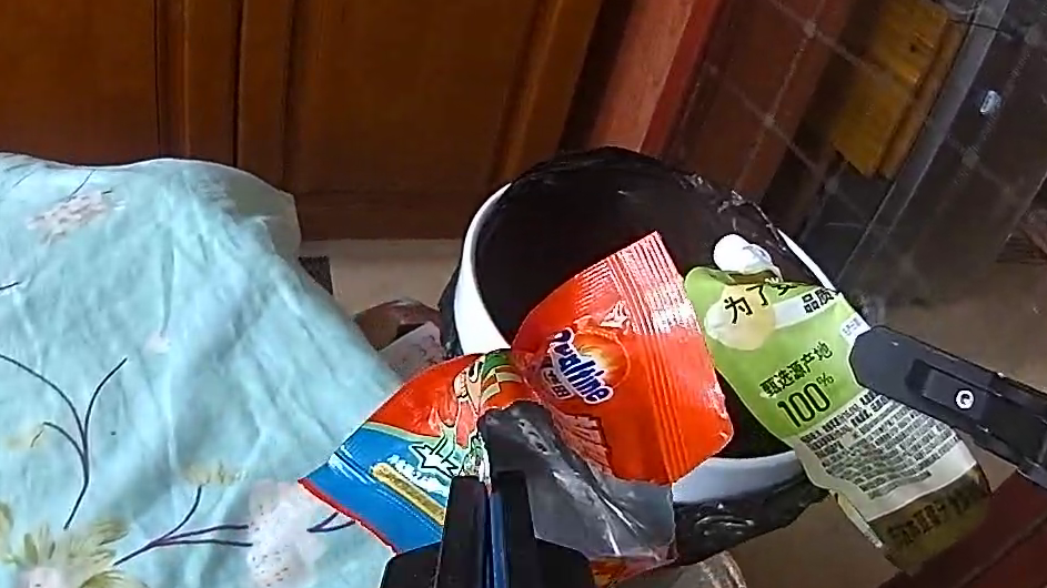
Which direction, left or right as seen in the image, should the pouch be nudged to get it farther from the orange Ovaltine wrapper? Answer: right
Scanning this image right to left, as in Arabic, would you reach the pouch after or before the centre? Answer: before
